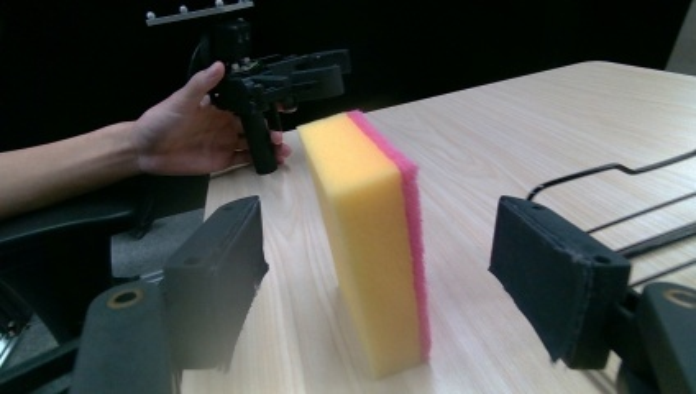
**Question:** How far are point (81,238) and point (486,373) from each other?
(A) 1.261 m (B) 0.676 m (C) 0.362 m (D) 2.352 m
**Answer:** (C) 0.362 m

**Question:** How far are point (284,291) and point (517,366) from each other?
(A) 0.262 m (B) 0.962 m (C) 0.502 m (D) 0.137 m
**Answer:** (D) 0.137 m

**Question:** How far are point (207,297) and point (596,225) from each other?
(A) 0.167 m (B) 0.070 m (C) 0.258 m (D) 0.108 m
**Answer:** (C) 0.258 m

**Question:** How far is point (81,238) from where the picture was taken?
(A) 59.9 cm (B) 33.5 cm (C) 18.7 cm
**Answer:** (B) 33.5 cm

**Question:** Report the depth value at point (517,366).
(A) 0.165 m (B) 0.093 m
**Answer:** (A) 0.165 m

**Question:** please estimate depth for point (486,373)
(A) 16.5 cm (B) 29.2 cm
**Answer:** (A) 16.5 cm

